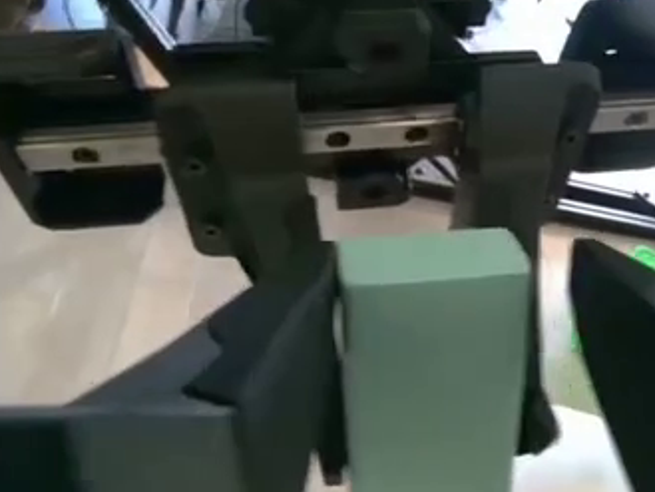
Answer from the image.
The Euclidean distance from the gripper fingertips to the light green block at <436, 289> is 0.8 inches.
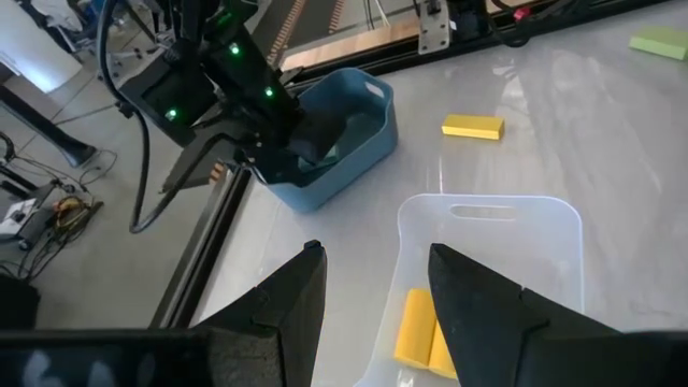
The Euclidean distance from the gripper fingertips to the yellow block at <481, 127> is 14.7 inches.
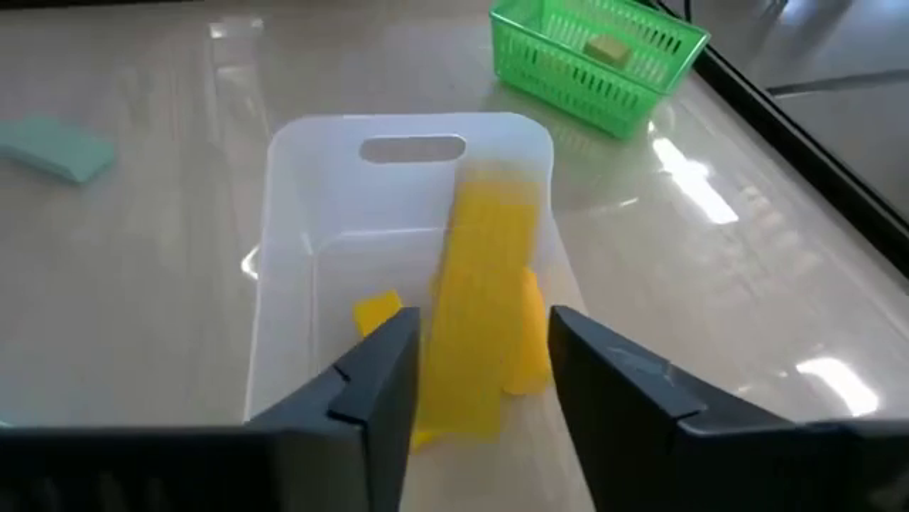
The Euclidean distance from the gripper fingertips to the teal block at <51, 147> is 12.9 inches.
